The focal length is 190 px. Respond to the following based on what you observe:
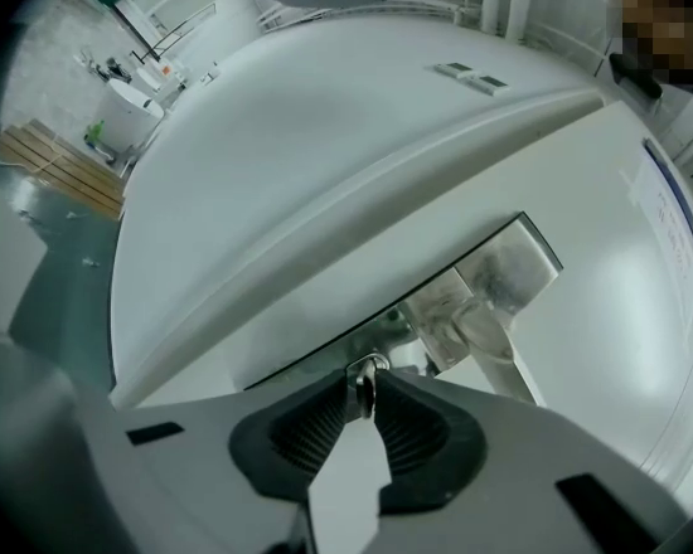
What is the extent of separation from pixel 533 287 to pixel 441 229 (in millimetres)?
104

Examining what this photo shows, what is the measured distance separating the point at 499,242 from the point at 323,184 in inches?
9.53

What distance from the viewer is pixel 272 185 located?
29.9cm

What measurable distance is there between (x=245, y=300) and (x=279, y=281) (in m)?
0.06

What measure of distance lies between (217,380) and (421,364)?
9.16 inches

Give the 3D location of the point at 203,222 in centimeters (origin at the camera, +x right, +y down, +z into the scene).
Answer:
(-27.0, -10.3, 30.9)

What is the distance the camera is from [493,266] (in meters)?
0.14

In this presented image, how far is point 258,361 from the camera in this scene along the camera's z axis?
18.3cm

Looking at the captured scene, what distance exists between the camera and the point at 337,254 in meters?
0.22

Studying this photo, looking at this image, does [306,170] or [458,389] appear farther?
[306,170]

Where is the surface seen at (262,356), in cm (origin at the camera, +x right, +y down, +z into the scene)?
(-8.8, 8.3, 18.3)

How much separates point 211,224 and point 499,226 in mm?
435

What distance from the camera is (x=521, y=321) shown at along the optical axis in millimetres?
133

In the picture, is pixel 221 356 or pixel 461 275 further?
pixel 221 356

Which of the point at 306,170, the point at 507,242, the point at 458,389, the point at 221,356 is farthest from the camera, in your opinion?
the point at 306,170

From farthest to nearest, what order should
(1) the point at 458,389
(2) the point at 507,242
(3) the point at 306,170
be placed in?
1. (3) the point at 306,170
2. (2) the point at 507,242
3. (1) the point at 458,389

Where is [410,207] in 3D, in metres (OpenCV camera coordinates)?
(0.073, -0.082, 0.207)

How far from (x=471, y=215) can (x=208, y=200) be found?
15.87 inches

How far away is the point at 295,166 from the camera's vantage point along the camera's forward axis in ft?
0.97

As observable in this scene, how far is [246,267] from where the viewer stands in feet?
0.87

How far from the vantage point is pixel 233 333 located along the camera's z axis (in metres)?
0.20

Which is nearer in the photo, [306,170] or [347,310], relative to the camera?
[347,310]

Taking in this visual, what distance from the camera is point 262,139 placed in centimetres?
25.6
